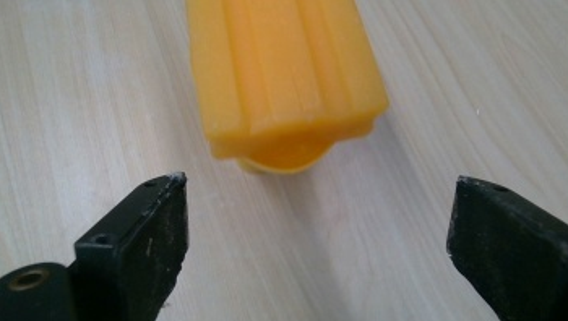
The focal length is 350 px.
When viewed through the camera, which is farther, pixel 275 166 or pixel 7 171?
pixel 7 171

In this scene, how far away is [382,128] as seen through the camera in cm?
22.6

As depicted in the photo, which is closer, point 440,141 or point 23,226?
point 23,226

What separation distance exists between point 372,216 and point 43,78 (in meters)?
0.226

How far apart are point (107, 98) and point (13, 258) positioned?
4.17 inches

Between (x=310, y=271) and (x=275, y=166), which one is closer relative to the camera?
(x=275, y=166)

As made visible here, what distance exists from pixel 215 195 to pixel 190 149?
1.29 inches

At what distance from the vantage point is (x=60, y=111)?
0.723 ft

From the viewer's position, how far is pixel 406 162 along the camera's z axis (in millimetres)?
219

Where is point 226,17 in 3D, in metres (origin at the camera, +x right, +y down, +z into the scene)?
(-0.024, -0.060, 0.149)

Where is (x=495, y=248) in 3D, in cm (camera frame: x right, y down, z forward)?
(4.7, 2.0, 7.8)

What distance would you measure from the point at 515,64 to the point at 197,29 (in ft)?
0.729

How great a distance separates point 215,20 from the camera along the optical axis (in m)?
0.148

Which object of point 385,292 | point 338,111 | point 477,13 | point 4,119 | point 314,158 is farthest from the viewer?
point 477,13

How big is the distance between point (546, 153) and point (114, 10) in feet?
1.004

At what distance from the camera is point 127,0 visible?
0.252 metres

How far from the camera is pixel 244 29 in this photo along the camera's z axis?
5.80 inches

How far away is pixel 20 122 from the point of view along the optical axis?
216 millimetres

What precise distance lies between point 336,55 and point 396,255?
12.0 cm

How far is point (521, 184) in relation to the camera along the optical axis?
0.716ft

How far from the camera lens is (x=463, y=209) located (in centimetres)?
8.9

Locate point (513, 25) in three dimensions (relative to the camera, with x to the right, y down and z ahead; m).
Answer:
(0.168, -0.099, 0.258)

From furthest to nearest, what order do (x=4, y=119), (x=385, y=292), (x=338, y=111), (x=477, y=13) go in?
(x=477, y=13) > (x=4, y=119) > (x=385, y=292) > (x=338, y=111)
